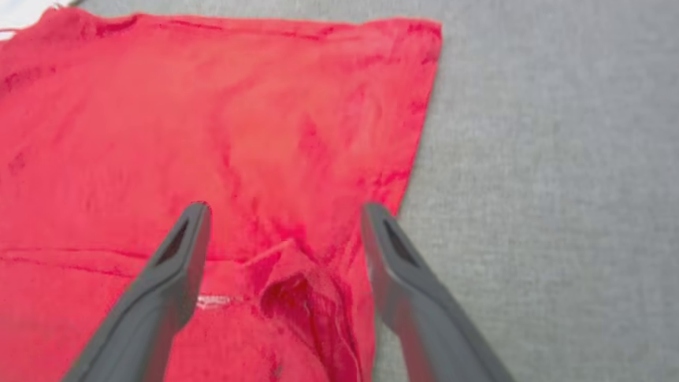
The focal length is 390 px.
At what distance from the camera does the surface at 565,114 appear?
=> Roughly 20.7 centimeters
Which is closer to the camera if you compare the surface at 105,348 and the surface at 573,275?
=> The surface at 105,348
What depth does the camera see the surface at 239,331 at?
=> Roughly 17.3 centimeters
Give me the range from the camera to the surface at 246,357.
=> Roughly 16.8 centimeters
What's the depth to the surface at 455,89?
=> Roughly 21.7 centimeters
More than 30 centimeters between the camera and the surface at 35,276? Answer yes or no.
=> No
